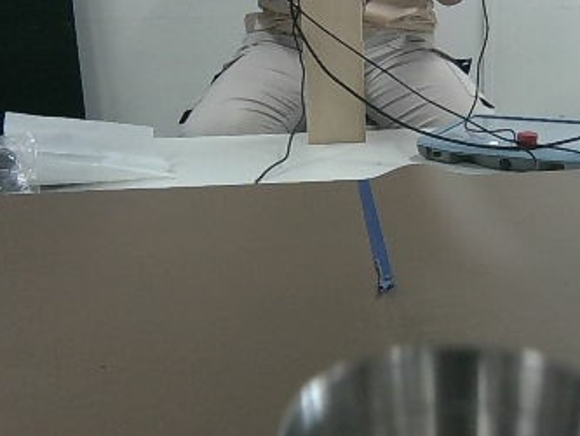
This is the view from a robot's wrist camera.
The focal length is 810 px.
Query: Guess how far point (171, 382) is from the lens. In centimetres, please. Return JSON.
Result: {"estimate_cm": 38.6}
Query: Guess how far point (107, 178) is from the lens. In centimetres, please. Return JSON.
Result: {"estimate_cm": 112.4}
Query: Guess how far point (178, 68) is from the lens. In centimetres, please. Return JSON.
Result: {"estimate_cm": 253.9}
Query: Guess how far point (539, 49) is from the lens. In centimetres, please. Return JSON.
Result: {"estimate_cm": 254.7}
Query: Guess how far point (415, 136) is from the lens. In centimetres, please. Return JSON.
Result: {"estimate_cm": 132.1}
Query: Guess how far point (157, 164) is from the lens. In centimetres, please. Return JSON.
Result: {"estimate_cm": 115.9}
